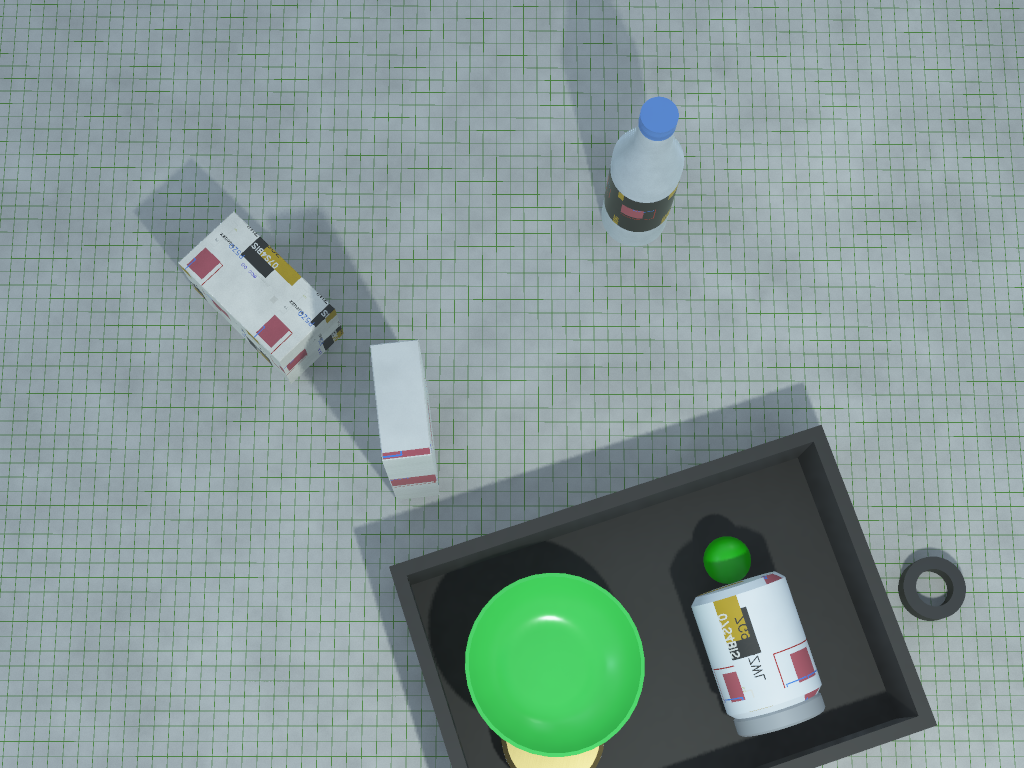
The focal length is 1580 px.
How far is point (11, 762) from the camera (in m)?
1.33
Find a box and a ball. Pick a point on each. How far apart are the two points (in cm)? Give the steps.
Box: at (404, 419), depth ≈ 120.9 cm
Ball: at (727, 560), depth ≈ 131.4 cm
Gap in the image plane ≈ 28.8 cm
Depth gap = 131.4 - 120.9 = 10.5 cm
Straight-line distance = sqrt(gap in the image plane^2 + depth gap^2) = sqrt(28.8^2 + 10.5^2) = 30.7 cm
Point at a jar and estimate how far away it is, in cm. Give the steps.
Location: (759, 654)
Edge pixels: (735, 583), (784, 727)
Size in the image = sqrt((784 - 735)^2 + (727 - 583)^2) = 152 px
Physical size ≈ 11.9 cm
Depth = focal length * physical size / size in the image = 1580 * 11.9 / 152 = 123.7 cm
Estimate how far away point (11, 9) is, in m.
1.49
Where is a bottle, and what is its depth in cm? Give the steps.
Location: (644, 176)
Edge pixels: (611, 161), (678, 181)
Size in the image = sqrt((678 - 611)^2 + (181 - 161)^2) = 70 px
Physical size ≈ 5.8 cm
Depth = focal length * physical size / size in the image = 1580 * 5.8 / 70 = 130.9 cm
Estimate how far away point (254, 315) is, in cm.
133.7
